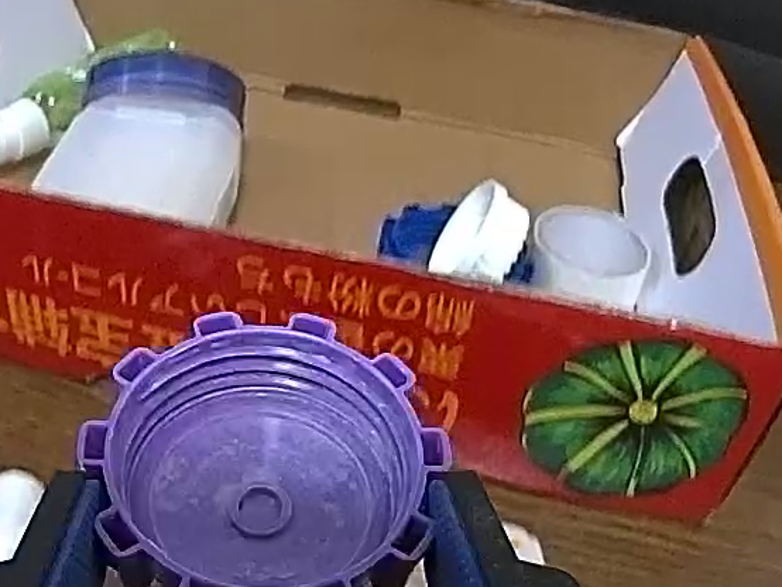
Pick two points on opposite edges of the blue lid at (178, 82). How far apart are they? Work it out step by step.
Physical span ≈ 5.9 cm
Endpoints: (90, 71), (244, 91)
Span in the image = sqrt((244 - 90)^2 + (91 - 71)^2) = 155 px
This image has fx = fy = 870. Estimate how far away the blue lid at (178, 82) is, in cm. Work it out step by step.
Depth = focal length * physical span / span in the image = 870 * 5.9 / 155 = 33.1 cm
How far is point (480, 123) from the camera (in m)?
0.404
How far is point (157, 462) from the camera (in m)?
0.124
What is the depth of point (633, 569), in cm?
20.9
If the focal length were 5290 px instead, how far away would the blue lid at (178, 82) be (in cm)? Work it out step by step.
Depth = focal length * physical span / span in the image = 5290 * 5.9 / 155 = 201.4 cm
